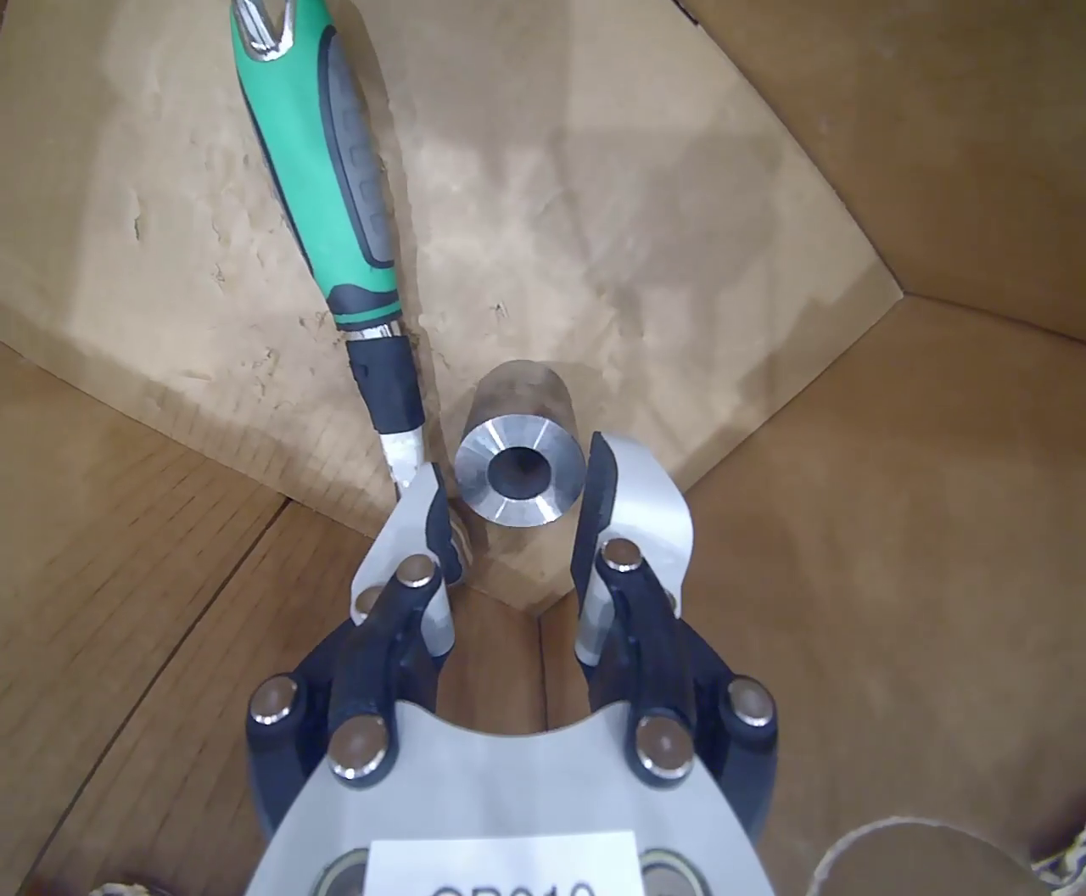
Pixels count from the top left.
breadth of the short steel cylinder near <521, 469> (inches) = 1.4
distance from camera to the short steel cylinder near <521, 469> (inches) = 5.0
